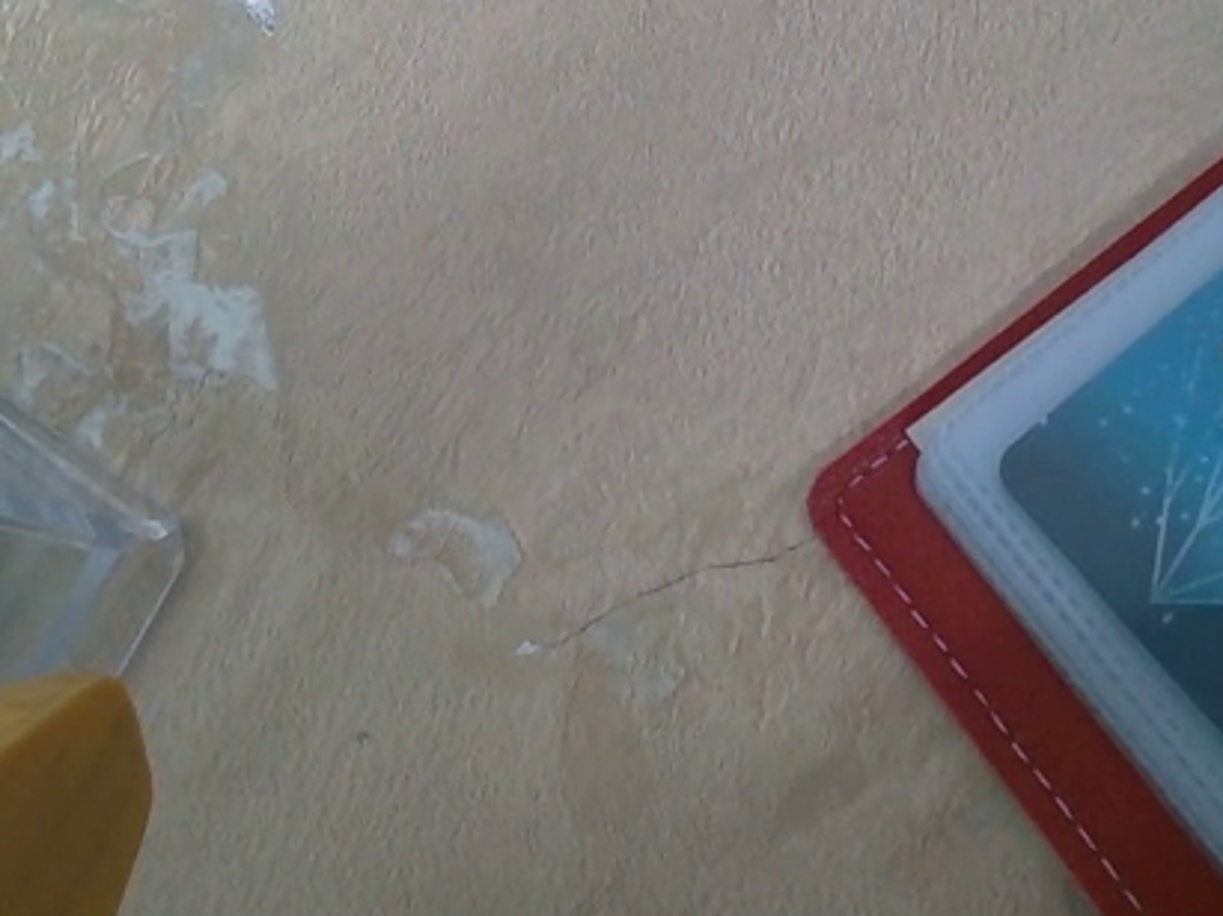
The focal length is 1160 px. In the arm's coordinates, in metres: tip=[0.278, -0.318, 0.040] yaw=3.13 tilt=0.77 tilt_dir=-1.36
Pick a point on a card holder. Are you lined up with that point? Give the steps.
Card holder: at (1060, 703)
Where the gripper would land if it went straight down: (755, 695)
Offset right in the picture ≈ 0.029 m
Offset up in the picture ≈ 0.000 m
Picture right, in the arm's axes = (cos(yaw), sin(yaw)) = (cos(3.13), sin(3.13)) = (-1.000, 0.012)
Picture up, in the arm's axes = (-sin(yaw), cos(yaw)) = (-0.012, -1.000)
Move = offset right · picture right + offset up · picture up = 0.029 · (-1.000, 0.012) + 0.000 · (-0.012, -1.000) = (-0.029, 0.000) m
Target = tip + move = (0.278, -0.318) + (-0.029, 0.000) = (0.249, -0.318) m
Distance to move = √((-0.029)² + 0.000²) = 0.029 m
Lined up (within 0.02 m)? 0.029 ≥ 0.02, so no
